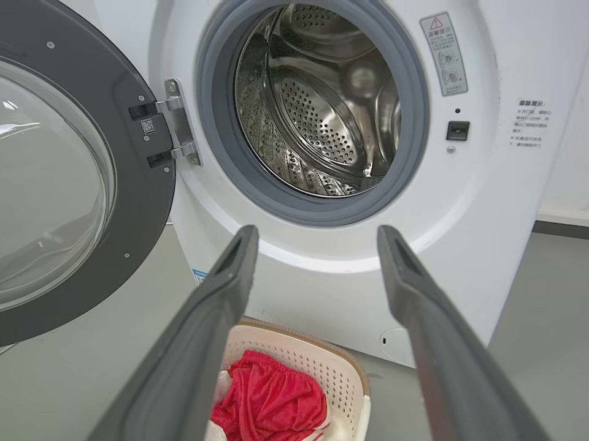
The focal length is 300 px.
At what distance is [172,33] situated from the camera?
42.9 centimetres

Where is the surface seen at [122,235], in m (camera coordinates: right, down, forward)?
(-0.263, 0.023, 0.477)

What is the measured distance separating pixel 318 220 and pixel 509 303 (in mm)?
552

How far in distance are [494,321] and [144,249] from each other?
0.553m

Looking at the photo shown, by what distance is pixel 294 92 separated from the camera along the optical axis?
783 millimetres

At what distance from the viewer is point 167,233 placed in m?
1.145

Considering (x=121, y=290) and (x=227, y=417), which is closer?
(x=227, y=417)

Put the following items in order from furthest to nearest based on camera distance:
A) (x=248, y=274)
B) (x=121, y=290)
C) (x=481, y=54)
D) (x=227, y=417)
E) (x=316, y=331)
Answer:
(x=121, y=290) > (x=316, y=331) > (x=227, y=417) > (x=481, y=54) > (x=248, y=274)

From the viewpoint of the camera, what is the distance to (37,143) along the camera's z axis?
377 millimetres

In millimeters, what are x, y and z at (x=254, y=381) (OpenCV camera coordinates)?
(-65, 260, 494)

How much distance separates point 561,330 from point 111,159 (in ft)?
2.984

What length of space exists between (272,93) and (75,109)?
0.513m

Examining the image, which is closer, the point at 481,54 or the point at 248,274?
the point at 248,274

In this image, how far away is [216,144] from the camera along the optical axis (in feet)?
1.642

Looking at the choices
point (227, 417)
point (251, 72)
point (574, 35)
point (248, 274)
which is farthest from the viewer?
point (251, 72)

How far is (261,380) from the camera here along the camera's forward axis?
0.500m

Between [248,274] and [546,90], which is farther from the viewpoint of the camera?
[546,90]

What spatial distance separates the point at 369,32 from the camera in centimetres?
31.8

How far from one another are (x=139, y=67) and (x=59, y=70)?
0.383 feet

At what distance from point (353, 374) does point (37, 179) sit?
1.675 ft

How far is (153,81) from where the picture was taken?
0.472 metres

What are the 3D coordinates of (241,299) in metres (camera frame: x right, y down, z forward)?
(-0.016, 0.024, 0.092)

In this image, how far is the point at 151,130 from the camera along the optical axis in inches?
18.16
